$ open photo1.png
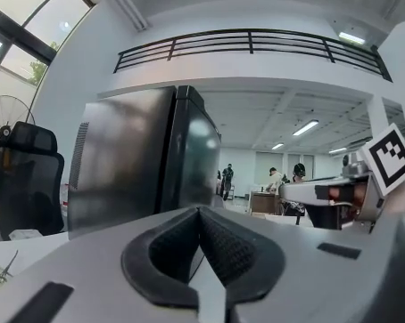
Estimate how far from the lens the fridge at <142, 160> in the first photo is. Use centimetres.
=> 24 centimeters.
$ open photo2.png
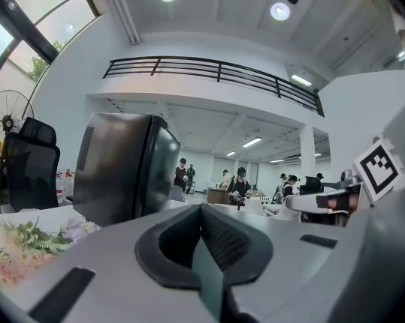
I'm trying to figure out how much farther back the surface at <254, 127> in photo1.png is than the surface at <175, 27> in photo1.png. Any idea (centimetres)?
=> 186 centimeters.
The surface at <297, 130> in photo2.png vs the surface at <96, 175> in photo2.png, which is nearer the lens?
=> The surface at <96, 175> in photo2.png.
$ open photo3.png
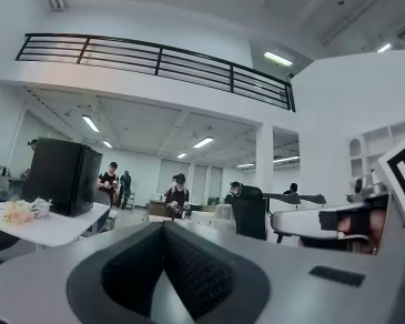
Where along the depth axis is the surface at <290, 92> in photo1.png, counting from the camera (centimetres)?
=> 191 centimeters.
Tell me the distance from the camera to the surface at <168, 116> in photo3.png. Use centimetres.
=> 358 centimeters.
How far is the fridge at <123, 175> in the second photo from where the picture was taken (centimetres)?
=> 35 centimeters.
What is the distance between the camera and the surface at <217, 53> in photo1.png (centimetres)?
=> 189 centimeters.
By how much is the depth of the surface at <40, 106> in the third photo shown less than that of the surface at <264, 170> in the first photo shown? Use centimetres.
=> 274 centimeters.
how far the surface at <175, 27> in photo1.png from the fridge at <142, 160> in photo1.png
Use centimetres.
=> 385 centimeters.
